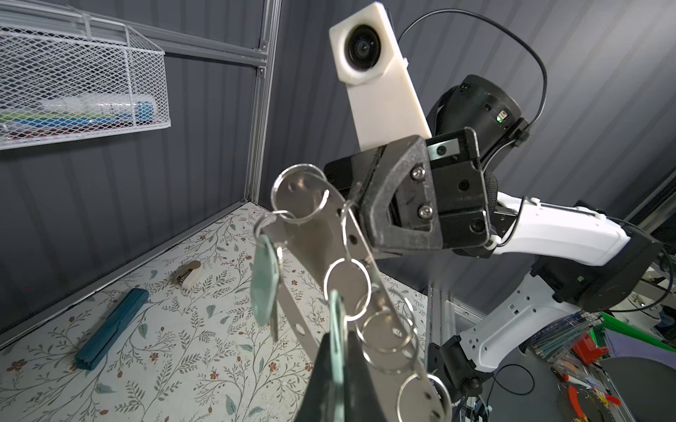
* **the surface at (591, 96)–the surface at (194, 189) distance:** 97.6 centimeters
* **estimated 3D distance, the surface at (552, 32) to the surface at (176, 313):** 95.3 centimeters
* **the surface at (570, 136) or the surface at (609, 262) farther away:** The surface at (570, 136)
* **the surface at (145, 388) distance from lens:** 40.0 centimeters
